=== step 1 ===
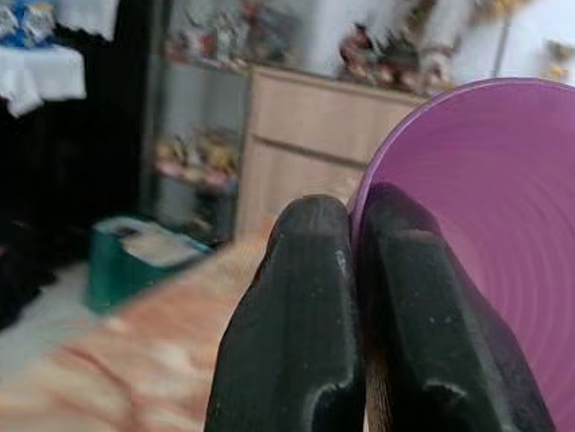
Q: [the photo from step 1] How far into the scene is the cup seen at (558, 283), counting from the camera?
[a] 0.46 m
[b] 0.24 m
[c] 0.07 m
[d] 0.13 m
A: d
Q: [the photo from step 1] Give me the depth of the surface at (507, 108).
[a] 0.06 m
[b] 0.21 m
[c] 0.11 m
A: c
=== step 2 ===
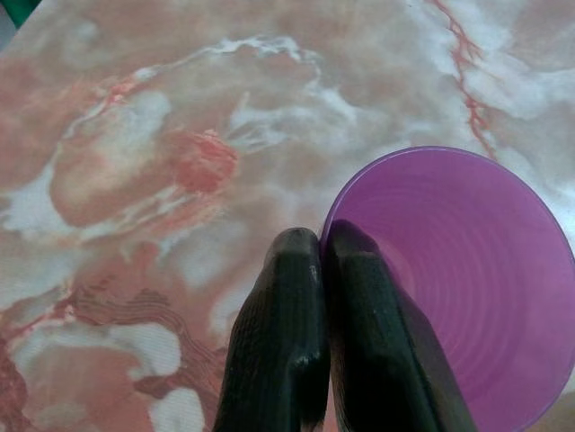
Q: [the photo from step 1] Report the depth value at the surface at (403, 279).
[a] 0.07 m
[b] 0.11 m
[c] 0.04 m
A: a
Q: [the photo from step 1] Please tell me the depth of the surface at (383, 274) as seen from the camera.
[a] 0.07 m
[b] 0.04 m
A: a
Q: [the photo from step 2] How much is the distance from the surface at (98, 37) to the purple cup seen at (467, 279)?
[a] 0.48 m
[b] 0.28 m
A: b
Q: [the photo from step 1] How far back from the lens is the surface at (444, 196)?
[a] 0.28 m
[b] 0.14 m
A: b
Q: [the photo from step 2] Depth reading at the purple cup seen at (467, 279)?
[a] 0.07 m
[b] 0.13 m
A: b
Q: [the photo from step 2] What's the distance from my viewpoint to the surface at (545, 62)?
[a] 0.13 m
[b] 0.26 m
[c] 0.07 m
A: b
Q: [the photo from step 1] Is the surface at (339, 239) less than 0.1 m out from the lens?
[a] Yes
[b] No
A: a
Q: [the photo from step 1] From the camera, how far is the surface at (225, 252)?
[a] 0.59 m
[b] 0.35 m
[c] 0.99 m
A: a
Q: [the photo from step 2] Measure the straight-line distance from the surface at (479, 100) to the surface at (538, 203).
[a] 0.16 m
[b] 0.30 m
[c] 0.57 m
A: a
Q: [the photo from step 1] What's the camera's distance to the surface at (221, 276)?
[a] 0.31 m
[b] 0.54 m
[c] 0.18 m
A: b
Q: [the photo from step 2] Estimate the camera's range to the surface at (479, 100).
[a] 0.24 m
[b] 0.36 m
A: a
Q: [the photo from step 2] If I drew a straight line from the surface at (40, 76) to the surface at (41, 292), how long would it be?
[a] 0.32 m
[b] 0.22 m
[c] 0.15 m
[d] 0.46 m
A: c
